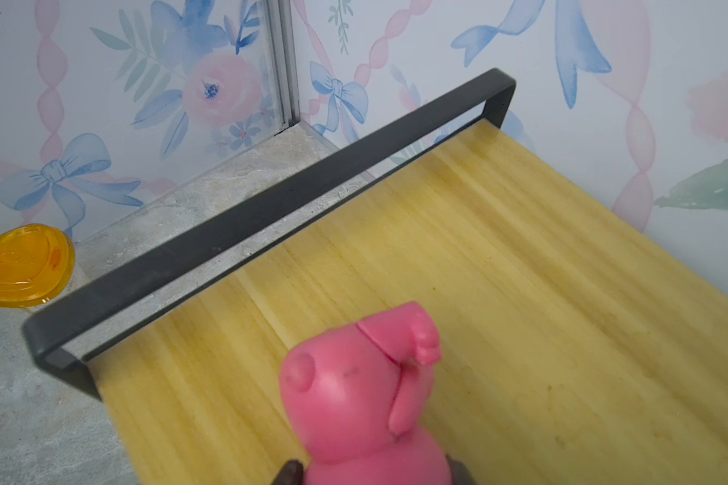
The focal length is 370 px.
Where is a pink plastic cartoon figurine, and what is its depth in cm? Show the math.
Location: (355, 379)
Edges: (309, 465), (440, 449)
Size in pixels = sqrt((440 - 309)^2 + (465 - 449)^2) = 132 px
Physical size: about 3.1 cm
Depth = focal length * physical size / size in pixels = 370 * 3.1 / 132 = 8.7 cm
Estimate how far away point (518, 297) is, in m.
0.139
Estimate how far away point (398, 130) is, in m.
0.145
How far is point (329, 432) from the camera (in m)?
0.080
